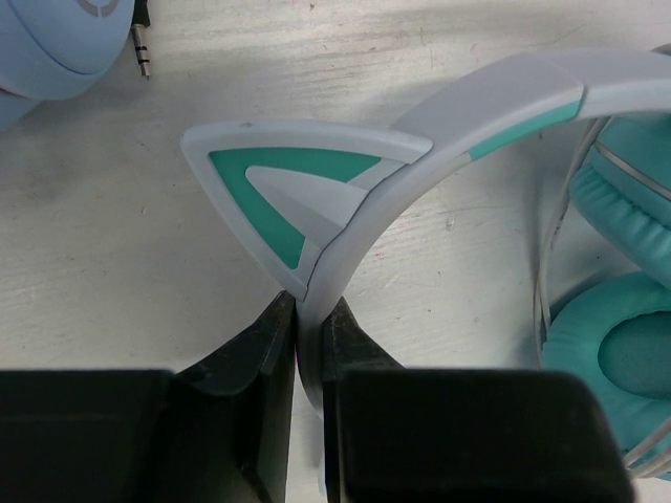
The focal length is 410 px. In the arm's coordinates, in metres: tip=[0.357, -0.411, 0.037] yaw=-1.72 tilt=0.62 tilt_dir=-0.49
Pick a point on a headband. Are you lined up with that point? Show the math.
Headband: at (311, 315)
Spot straight below the gripper: (306, 288)
Error right in the picture ≈ -0.007 m
Error up in the picture ≈ 0.011 m (measured parallel to the ground, though from here the point appears below the landing spot)
Picture right, in the arm's axes = (cos(yaw), sin(yaw)) = (cos(-1.72), sin(-1.72)) = (-0.149, -0.989)
Picture up, in the arm's axes = (-sin(yaw), cos(yaw)) = (0.989, -0.149)
Move = error right × picture right + error up × picture up = -0.007 × (-0.149, -0.989) + 0.011 × (0.989, -0.149) = (0.012, 0.005) m
Target = tip + move = (0.357, -0.411) + (0.012, 0.005) = (0.369, -0.406) m
Length of the move = √(0.012² + 0.005²) = 0.013 m
Lined up (within 0.02 m)? 0.013 < 0.02, so yes
